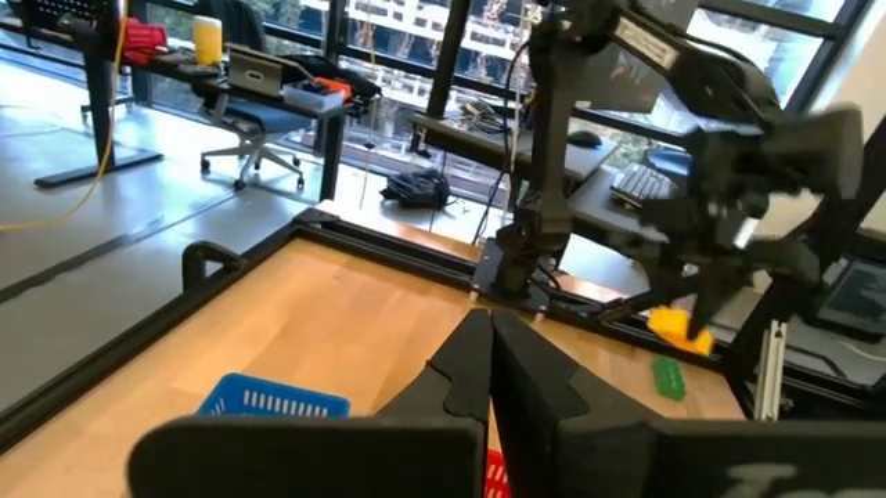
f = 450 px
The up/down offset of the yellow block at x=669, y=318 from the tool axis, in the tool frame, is 16.7 cm down.
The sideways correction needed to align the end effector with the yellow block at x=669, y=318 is 22.0 cm right.
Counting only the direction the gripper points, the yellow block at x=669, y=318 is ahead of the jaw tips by 31.7 cm.
